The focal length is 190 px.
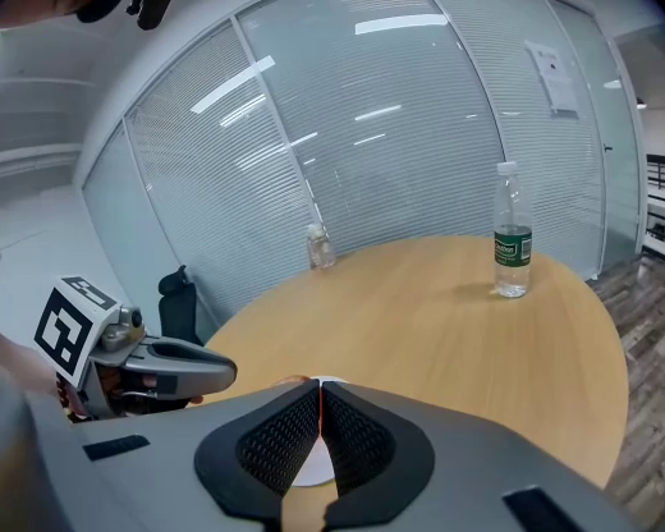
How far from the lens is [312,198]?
958 millimetres

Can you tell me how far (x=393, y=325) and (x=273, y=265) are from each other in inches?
35.17

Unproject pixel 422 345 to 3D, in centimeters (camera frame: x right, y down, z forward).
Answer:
(14.1, 12.1, 27.0)

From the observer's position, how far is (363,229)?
98.1 centimetres

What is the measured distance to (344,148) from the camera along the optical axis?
34.15 inches

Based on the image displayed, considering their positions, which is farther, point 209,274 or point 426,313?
point 209,274

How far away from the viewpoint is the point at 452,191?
34.57 inches

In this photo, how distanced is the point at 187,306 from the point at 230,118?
111.2 cm

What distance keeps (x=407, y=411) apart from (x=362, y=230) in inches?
37.71

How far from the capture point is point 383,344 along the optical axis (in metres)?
0.30

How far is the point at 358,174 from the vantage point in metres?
0.90

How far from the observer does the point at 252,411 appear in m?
0.06

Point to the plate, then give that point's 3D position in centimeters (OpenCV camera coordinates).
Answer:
(312, 464), at (-1.8, 21.0, 14.4)

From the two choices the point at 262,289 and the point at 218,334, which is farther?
the point at 262,289

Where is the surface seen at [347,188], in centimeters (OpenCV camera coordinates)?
(7.4, -38.0, 92.7)

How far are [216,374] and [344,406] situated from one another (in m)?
0.14

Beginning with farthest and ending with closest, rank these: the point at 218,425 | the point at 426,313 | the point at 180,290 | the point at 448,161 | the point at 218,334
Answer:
the point at 180,290
the point at 448,161
the point at 218,334
the point at 426,313
the point at 218,425

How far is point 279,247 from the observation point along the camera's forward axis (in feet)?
3.47
